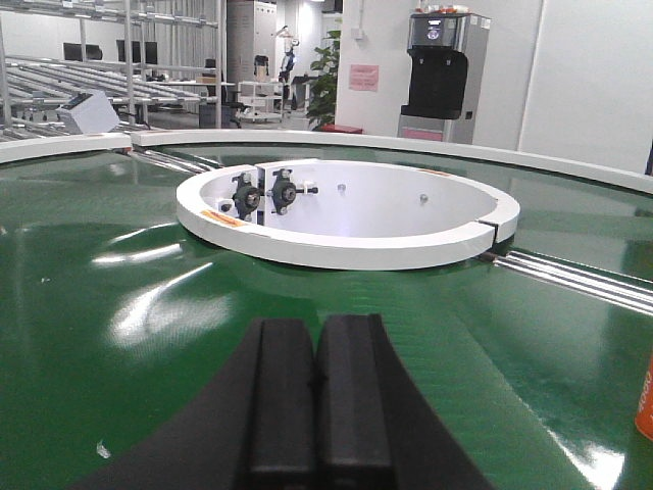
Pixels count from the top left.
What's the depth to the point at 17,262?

Approximately 603 millimetres.

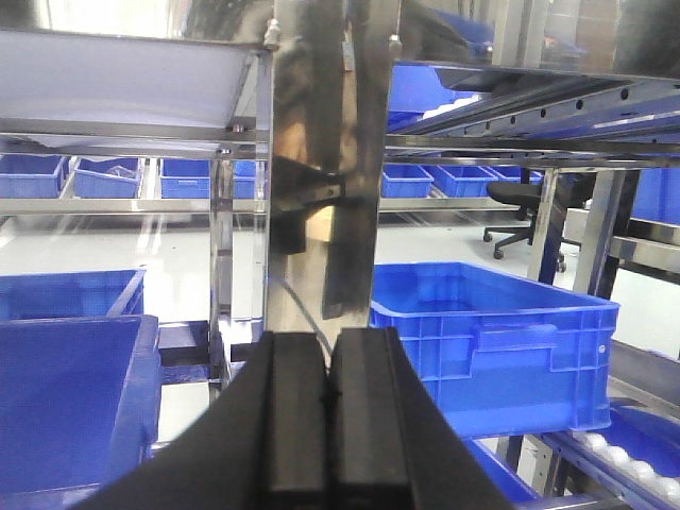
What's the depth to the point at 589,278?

Approximately 955 millimetres.

